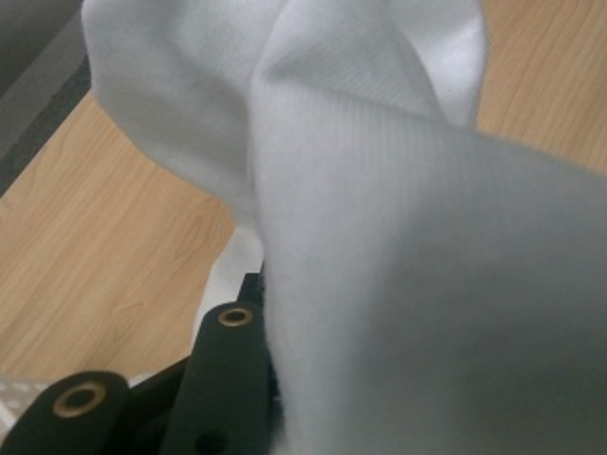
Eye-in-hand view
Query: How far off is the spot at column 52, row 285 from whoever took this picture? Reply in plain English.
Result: Measured from the camera, the spot at column 52, row 285 is 0.320 m away.
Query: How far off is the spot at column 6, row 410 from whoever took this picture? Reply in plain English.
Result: Measured from the camera, the spot at column 6, row 410 is 0.199 m away.
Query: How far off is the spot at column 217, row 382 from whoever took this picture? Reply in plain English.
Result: Measured from the camera, the spot at column 217, row 382 is 0.063 m away.
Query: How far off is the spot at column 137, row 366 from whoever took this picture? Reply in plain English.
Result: Measured from the camera, the spot at column 137, row 366 is 0.279 m away.
